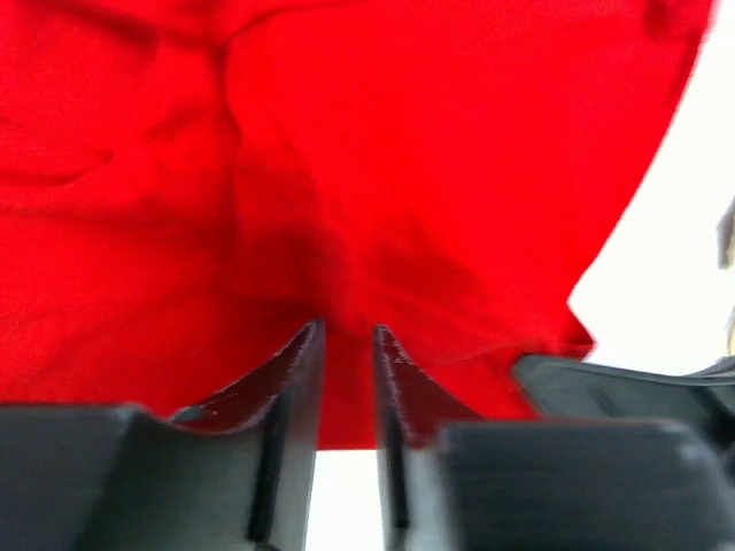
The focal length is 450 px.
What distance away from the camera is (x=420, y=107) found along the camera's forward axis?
161mm

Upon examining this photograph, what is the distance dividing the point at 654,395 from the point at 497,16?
0.171 m

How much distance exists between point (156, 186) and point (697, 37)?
222 millimetres

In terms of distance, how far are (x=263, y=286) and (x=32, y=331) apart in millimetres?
66

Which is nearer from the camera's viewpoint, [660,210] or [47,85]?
[47,85]

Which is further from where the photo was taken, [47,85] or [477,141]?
[477,141]

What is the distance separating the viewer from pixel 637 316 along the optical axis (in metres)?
0.303

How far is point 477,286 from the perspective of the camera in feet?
0.598

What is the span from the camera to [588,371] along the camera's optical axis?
0.661 ft

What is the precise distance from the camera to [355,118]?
0.499 feet

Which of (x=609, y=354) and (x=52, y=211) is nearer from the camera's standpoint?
(x=52, y=211)

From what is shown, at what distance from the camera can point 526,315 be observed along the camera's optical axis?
19.6 centimetres

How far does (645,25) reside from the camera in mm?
189

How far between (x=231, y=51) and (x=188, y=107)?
0.021 m

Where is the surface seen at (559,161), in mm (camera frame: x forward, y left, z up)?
(193, -84, 51)

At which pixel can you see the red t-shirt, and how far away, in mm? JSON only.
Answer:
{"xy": [345, 172], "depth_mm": 154}

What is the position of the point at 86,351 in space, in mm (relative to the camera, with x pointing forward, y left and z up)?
(130, 82, -21)

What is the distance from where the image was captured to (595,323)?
27.6 centimetres
